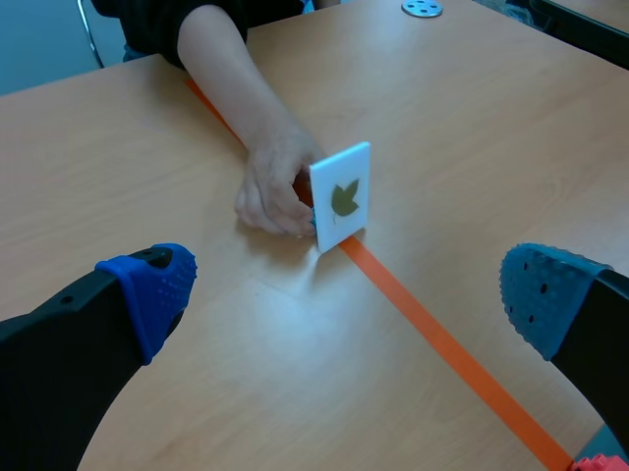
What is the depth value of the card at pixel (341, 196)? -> 32.5 cm
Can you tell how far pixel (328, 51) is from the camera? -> 59.8 cm
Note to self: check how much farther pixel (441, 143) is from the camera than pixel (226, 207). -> 7.8 cm
